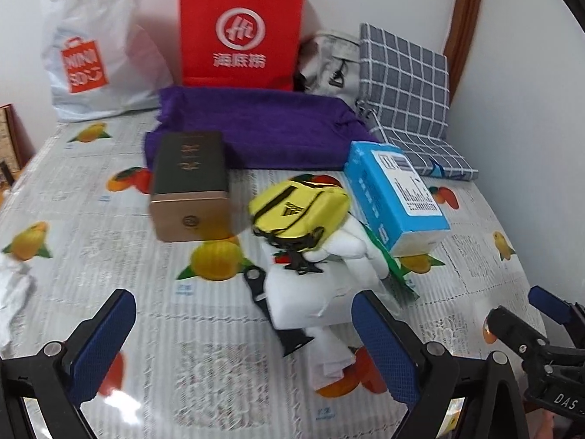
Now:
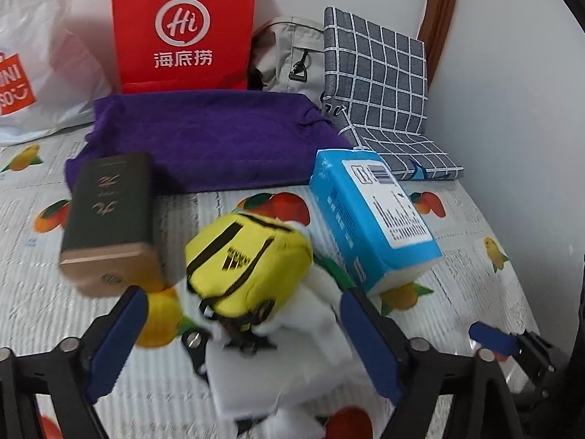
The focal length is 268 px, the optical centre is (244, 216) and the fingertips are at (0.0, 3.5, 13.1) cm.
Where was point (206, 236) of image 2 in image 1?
[267, 195]
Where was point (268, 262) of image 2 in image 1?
[320, 204]
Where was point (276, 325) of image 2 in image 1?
[323, 254]
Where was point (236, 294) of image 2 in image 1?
[296, 225]
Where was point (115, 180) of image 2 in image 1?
[195, 148]
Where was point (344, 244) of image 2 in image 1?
[371, 215]
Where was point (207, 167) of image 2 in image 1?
[264, 148]
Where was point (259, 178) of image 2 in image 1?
[305, 161]
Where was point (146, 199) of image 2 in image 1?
[223, 162]
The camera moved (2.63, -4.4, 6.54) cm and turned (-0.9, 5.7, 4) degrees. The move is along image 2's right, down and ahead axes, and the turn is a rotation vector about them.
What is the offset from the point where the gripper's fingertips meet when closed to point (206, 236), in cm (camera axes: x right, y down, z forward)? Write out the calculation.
In image 1: (267, 195)
Lens distortion: small
Without the rotation = (267, 195) rotated by (0.9, -5.7, -4) degrees = (239, 190)
Parallax in y = 190 - 236 = -46 px
Pixels from centre = 190 - 216 = -26 px
Depth = (focal length × move down - pixels from centre × move ahead) / parallax = (268 × (-4.4) - (-26) × 6.54) / (-46) = (-1179.2 - (-170.04)) / (-46) = -1009.16 / (-46) = 21.9 cm
Right of the camera = (x - centre x) × depth / focal length = (206 - 244) × 21.9 / 268 = -3.1 cm
Down from the camera = (y - centre y) × depth / focal length = (236 - 216) × 21.9 / 268 = 1.6 cm
Offset = (right, down, depth) - fingertips = (-3.1, 1.6, 21.9) - (0.0, 3.5, 13.1) = (-3.1, -1.9, 8.8) cm
Between the fingers? no
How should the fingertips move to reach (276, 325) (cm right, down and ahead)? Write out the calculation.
In image 1: (323, 254)
Lens distortion: small
Without the rotation = (323, 254) rotated by (0.9, -5.7, -4) degrees = (297, 244)
Parallax in y = 244 - 325 = -81 px
Pixels from centre = 244 - 216 = 28 px
Depth = (focal length × move down - pixels from centre × move ahead) / parallax = (268 × (-4.4) - 28 × 6.54) / (-81) = (-1179.2 - 183.12) / (-81) = -1362.32 / (-81) = 16.8 cm
Right of the camera ≈ 2.2 cm
Down from the camera ≈ 7.3 cm
Offset = (right, down, depth) - fingertips = (2.2, 7.3, 16.8) - (0.0, 3.5, 13.1) = (2.2, 3.8, 3.7) cm
Between the fingers? no
